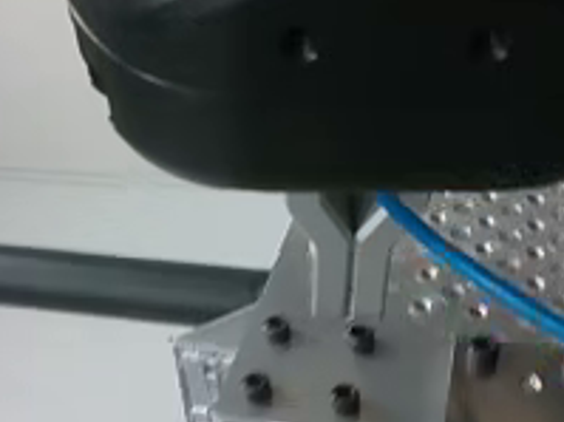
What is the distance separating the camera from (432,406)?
10.76 inches

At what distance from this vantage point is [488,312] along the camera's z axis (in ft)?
1.02

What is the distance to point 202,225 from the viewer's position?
1579 millimetres

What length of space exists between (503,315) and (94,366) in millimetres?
1077

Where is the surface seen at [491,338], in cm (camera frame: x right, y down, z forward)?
(7.0, 4.3, 28.6)

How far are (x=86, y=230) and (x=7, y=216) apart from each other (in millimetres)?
178

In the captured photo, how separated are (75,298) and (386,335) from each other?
165 millimetres

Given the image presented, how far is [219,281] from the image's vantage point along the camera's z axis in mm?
386

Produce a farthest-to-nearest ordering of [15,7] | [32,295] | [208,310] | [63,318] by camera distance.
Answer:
[15,7], [63,318], [32,295], [208,310]

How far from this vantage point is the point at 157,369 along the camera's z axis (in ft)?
4.22

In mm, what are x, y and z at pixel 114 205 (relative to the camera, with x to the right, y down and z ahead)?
(-321, -11, 1654)

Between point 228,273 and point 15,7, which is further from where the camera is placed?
point 15,7

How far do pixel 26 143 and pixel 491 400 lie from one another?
158.3 centimetres

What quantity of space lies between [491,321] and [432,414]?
53mm

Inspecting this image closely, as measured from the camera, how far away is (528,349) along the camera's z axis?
0.29m

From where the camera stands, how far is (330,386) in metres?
0.28

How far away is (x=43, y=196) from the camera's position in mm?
1700

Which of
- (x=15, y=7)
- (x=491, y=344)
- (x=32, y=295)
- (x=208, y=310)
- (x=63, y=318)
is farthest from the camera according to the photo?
(x=15, y=7)

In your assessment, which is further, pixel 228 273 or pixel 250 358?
pixel 228 273

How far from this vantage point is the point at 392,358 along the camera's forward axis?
11.60 inches

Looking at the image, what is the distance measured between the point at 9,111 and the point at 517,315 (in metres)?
1.54

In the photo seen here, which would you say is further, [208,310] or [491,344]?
[208,310]

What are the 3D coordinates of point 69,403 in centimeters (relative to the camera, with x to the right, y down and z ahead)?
(-30.9, 28.0, 124.0)
